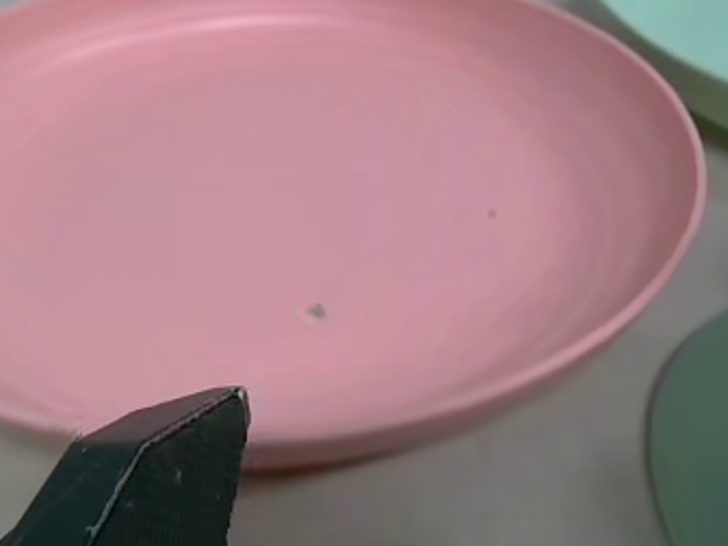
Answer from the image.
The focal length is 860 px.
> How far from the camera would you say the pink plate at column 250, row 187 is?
22.8 centimeters
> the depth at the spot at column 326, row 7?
28.9 centimeters
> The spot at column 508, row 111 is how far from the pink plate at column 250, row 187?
7.8 centimeters
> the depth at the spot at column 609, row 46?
24.2 centimeters
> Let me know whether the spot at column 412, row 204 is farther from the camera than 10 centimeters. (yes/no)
yes
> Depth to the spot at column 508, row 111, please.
24.9 centimeters
